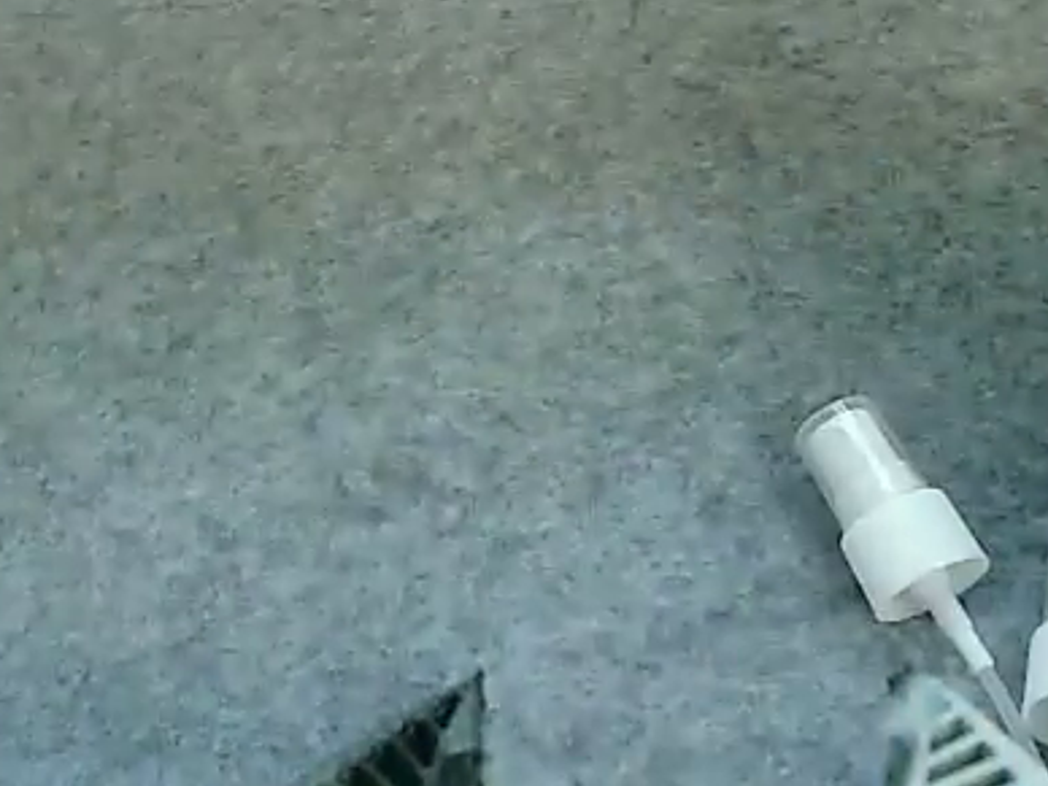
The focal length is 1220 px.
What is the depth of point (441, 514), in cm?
26.4
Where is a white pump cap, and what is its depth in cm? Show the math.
Position in the image: (914, 555)
Edges: (820, 412), (943, 606)
Size in the image = sqrt((943 - 820)**2 + (606 - 412)**2) = 230 px
Physical size ~ 4.5 cm
Depth = focal length * physical size / size in the image = 1220 * 4.5 / 230 = 23.9 cm
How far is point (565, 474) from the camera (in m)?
0.264
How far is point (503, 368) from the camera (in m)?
0.282
